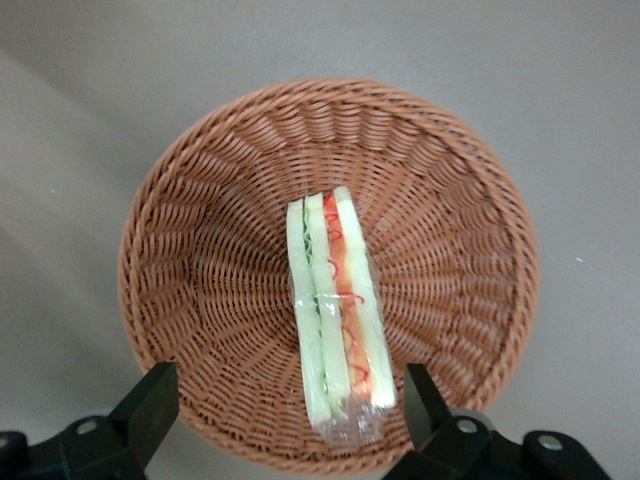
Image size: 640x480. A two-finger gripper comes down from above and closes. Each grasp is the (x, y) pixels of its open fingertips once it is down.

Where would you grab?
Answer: [[272, 354], [409, 312]]

